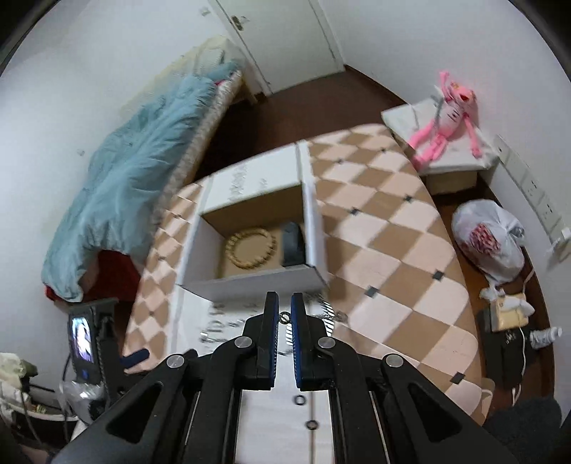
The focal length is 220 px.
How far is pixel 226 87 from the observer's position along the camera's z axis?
4.092ft

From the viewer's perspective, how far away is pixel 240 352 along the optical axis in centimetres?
6.9

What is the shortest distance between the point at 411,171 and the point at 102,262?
856 millimetres

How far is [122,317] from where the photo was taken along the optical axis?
108.0 centimetres

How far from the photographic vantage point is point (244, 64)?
64.18 inches

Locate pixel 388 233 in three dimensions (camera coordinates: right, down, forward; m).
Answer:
(0.135, -0.012, 0.260)

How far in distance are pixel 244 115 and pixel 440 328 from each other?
229.3 cm

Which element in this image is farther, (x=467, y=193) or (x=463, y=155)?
(x=467, y=193)

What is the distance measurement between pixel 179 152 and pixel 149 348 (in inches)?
26.20

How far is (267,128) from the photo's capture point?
1546mm

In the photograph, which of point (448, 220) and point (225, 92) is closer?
point (448, 220)

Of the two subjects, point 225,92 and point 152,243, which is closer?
point 152,243

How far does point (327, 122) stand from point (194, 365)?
1.51 metres

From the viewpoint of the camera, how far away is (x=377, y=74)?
1.15m

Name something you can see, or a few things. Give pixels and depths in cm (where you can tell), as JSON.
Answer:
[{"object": "tabletop", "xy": [393, 257], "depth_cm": 24.3}, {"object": "dark band", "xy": [293, 243]}, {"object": "beaded bracelet", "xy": [251, 248]}, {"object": "open cardboard box", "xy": [250, 286], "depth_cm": 24.7}, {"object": "small metal ring", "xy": [284, 317]}]

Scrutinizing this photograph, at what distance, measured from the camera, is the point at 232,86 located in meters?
1.34

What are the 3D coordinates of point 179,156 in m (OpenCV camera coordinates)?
(-0.380, -0.314, 0.696)

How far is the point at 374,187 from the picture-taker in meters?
0.31
